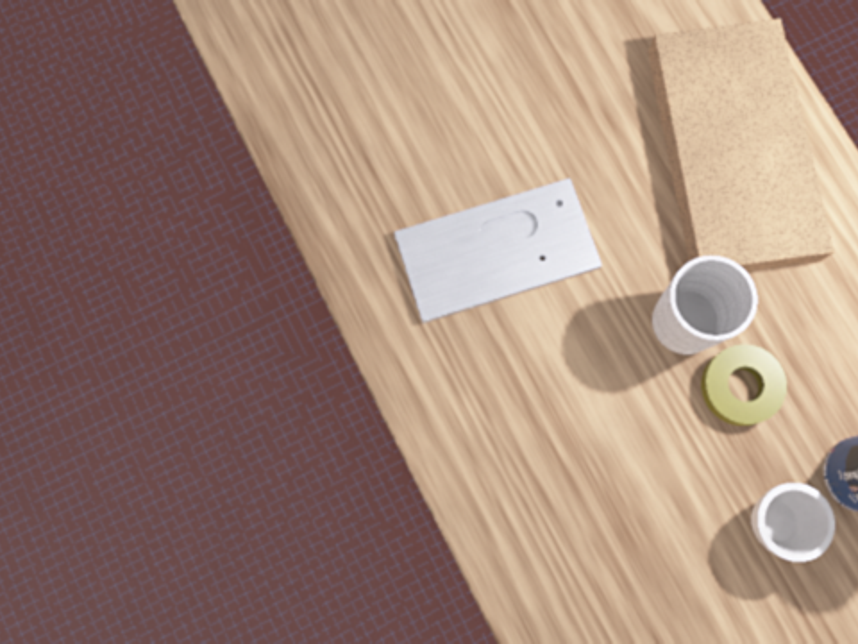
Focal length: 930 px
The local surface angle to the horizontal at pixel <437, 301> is 0 deg.
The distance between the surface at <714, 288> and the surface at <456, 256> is 0.23m.
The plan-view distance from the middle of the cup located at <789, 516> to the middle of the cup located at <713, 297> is 0.19m.
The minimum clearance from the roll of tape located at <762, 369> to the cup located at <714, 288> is 0.01m.
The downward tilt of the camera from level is 78 deg.
